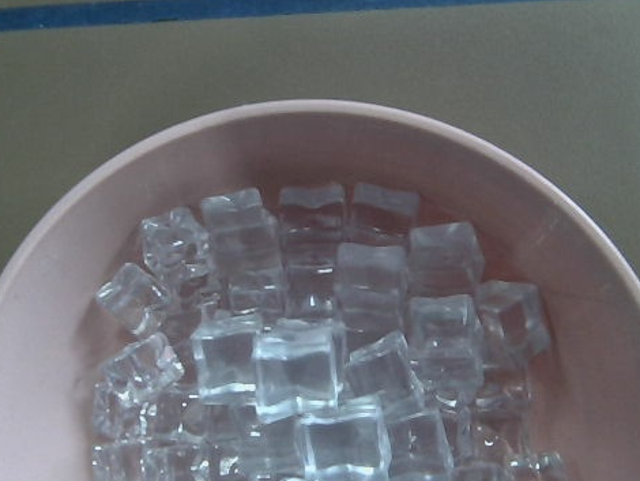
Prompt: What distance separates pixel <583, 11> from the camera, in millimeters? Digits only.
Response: 258

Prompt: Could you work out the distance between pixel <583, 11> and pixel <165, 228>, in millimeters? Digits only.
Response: 186

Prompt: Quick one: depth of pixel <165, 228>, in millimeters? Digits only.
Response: 210

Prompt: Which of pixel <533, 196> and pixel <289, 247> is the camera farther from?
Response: pixel <289, 247>

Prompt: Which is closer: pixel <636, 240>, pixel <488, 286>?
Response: pixel <488, 286>

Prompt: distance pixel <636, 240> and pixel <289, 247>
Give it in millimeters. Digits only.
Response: 143

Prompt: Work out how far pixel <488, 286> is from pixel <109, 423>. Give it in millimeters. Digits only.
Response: 141

